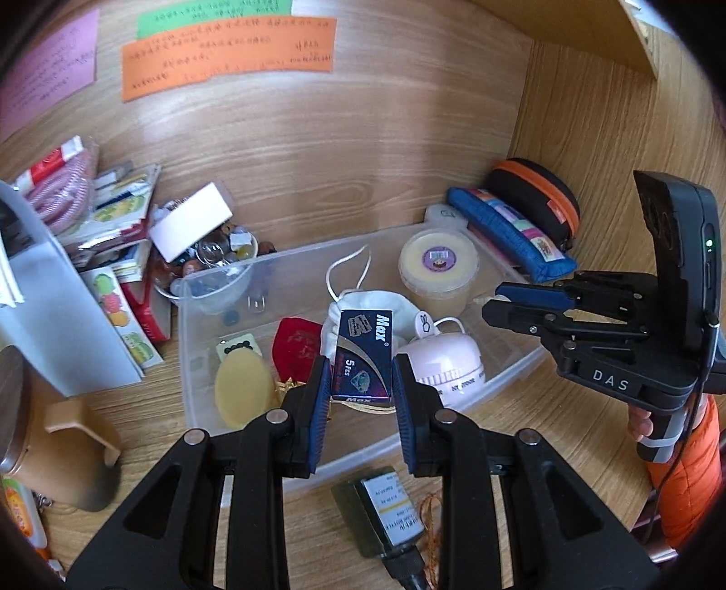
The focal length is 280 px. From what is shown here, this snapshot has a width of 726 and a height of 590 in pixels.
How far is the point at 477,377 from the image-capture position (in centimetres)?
14.8

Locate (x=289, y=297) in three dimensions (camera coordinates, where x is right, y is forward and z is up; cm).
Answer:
(-6.6, 24.4, -0.3)

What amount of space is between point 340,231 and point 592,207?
36.5cm

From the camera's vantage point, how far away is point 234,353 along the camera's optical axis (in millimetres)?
107

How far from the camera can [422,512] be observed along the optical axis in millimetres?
143

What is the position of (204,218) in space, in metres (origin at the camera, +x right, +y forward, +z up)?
(-0.127, 0.193, 0.060)

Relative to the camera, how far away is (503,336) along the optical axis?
26.4cm

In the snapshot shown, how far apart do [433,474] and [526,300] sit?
0.152 metres

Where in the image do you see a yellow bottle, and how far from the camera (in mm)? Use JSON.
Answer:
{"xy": [241, 390], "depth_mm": 95}

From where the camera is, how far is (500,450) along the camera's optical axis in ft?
0.207

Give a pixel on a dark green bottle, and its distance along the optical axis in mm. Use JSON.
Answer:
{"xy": [386, 508], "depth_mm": 116}

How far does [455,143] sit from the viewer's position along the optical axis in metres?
0.338

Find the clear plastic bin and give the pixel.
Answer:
(513,363)

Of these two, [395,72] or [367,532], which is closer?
[367,532]

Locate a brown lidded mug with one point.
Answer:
(46, 436)

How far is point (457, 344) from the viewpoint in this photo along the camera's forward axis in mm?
156

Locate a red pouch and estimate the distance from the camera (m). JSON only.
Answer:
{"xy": [297, 347], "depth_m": 0.205}

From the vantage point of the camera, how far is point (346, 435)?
184mm

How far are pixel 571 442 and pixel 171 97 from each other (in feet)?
1.578

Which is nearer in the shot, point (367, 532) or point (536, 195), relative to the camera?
point (367, 532)

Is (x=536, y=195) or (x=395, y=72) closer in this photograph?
(x=395, y=72)

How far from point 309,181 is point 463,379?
0.255m
